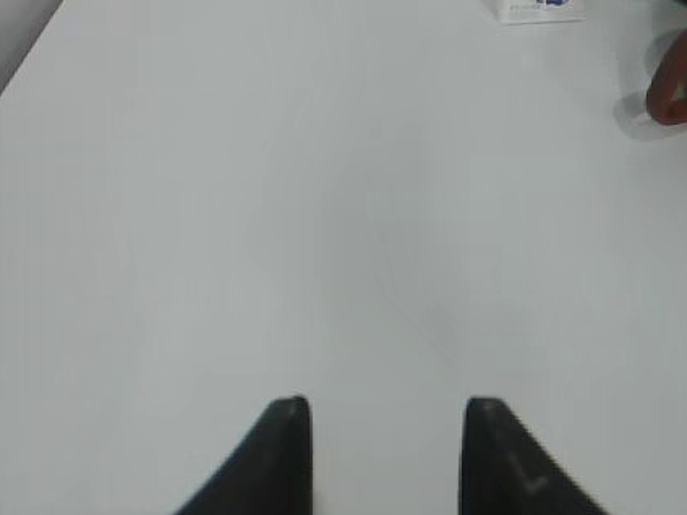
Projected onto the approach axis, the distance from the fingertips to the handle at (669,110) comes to 31.2cm.
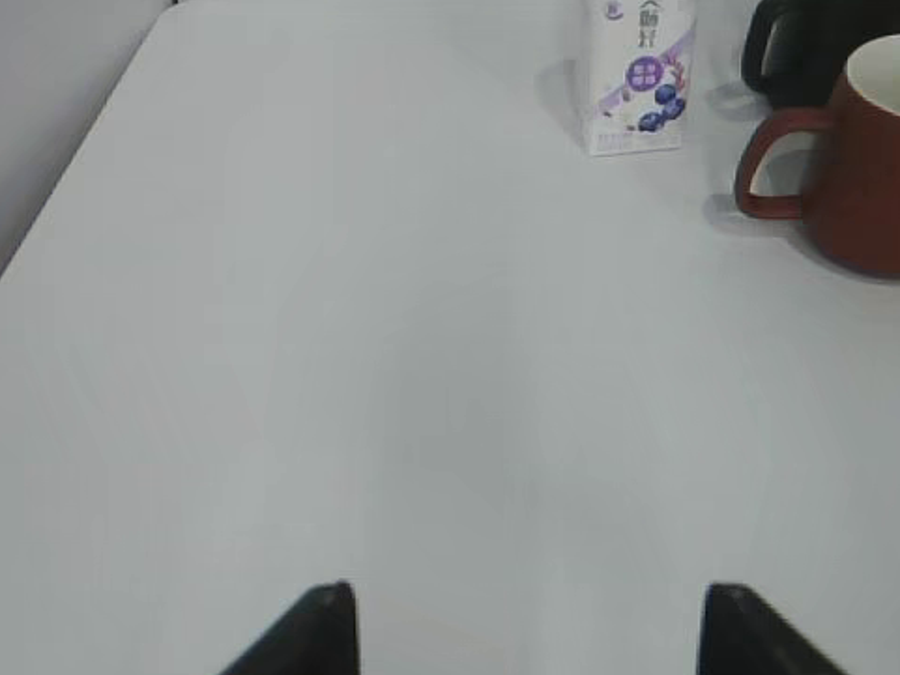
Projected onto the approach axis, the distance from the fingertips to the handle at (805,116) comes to 33.2cm.
